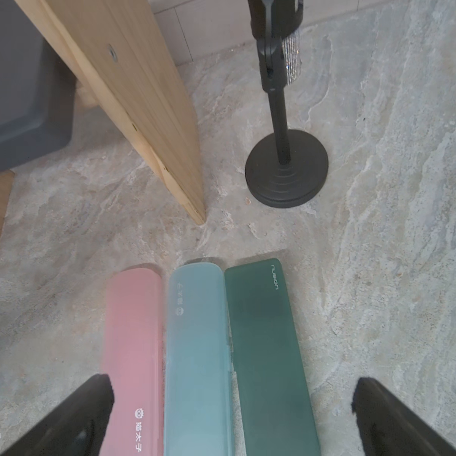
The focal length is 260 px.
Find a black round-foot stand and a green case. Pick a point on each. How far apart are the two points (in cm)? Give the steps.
Black round-foot stand: pixel (284, 186), depth: about 33.9 cm
Green case: pixel (279, 426), depth: about 25.4 cm
Offset across the image: about 24.1 cm
Depth offset = 33.9 - 25.4 = 8.5 cm
Total distance = sqrt(offset across the image^2 + depth offset^2) = sqrt(24.1^2 + 8.5^2) = 25.6 cm
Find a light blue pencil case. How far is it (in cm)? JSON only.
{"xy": [198, 385], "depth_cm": 29.1}
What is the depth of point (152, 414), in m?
0.296
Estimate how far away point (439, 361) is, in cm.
25.3
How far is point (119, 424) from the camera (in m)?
0.304
